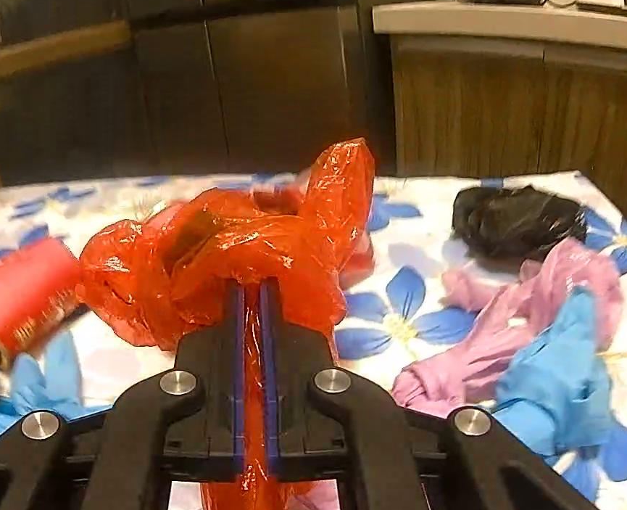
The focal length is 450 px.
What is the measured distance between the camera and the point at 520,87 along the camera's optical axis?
0.721 m

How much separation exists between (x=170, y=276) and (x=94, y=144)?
49.25 inches

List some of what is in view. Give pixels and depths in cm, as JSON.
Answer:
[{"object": "red plastic bag", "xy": [225, 263], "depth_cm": 12.3}]

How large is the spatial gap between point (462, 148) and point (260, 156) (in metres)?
0.452

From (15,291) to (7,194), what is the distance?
0.387 metres

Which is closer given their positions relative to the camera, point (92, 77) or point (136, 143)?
point (92, 77)

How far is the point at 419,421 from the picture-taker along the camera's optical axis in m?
0.082

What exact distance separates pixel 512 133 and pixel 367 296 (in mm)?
647

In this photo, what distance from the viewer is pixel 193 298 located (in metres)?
0.129

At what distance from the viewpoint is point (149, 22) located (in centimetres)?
101.4

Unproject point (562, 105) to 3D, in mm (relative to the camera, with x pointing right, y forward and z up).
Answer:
(459, 687, 245)

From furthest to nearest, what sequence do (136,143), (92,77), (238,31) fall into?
(136,143), (92,77), (238,31)

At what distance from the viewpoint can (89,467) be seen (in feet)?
0.219

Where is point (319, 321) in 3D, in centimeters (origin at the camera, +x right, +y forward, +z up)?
(0.2, 13.6, -2.0)

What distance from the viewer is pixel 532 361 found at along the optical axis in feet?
0.572

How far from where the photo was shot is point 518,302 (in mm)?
252

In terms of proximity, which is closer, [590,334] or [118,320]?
[118,320]

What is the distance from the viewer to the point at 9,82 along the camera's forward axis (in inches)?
35.23
